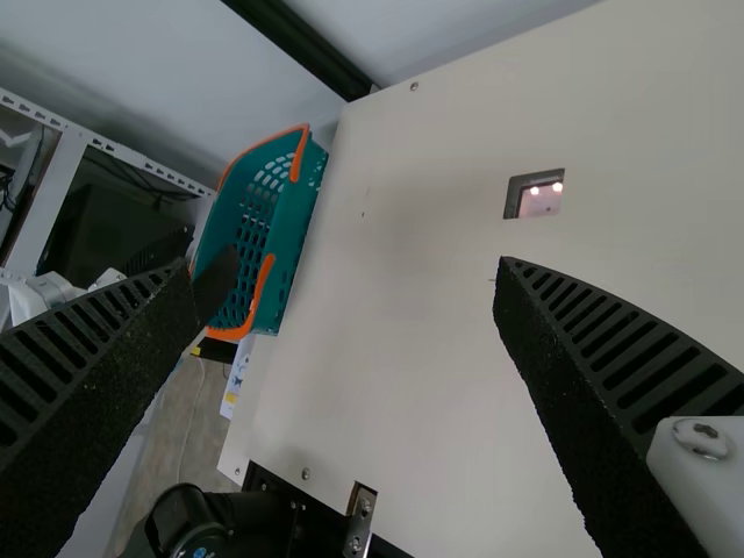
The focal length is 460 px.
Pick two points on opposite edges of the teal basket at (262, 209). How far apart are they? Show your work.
Real size ≈ 39.4 cm
Edge pixels: (224, 338), (283, 131)
Apparent size = √((283 − 224)² + (338 − 131)²) = 215 px
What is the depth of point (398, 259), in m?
0.586
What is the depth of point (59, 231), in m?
1.209
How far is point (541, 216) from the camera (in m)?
0.461
